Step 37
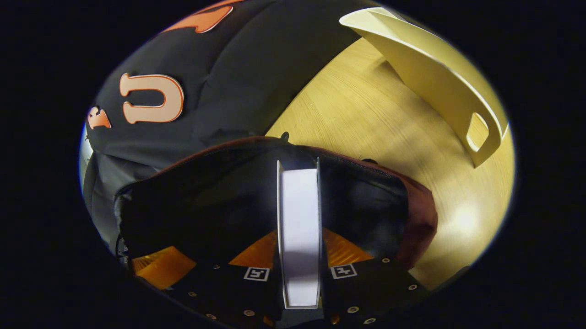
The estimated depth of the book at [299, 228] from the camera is 10.8 cm.
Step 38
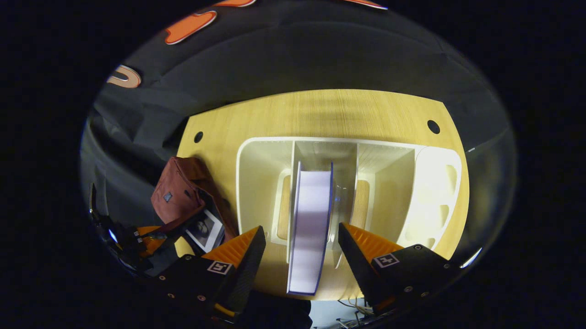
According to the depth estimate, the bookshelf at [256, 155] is 23.2 cm from the camera.
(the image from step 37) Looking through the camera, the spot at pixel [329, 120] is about 34.7 cm away.
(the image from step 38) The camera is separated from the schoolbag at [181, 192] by 35.2 cm.
